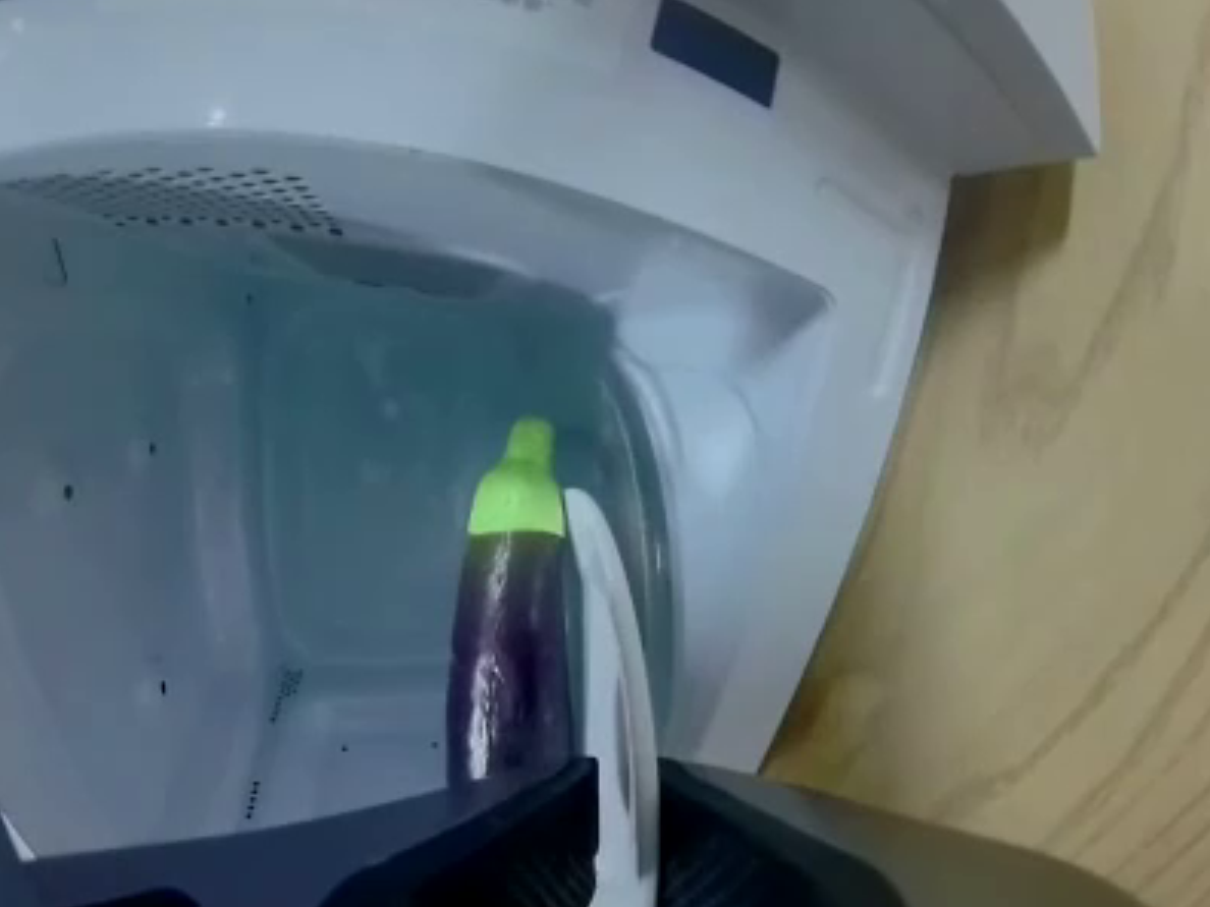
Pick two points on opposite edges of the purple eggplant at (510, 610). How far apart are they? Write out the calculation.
Physical span ≈ 3.5 cm
Edge pixels: (456, 610), (575, 610)
Span in pixels = 575 - 456 = 119 px
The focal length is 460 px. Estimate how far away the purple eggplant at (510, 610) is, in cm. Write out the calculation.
Distance from the camera = focal length * physical span / span in pixels = 460 * 3.5 / 119 = 13.5 cm
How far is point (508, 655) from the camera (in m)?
0.125
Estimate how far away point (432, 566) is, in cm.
31.8
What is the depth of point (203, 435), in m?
0.197
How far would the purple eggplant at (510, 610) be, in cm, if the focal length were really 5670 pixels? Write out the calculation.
Distance from the camera = focal length * physical span / span in pixels = 5670 * 3.5 / 119 = 166.8 cm
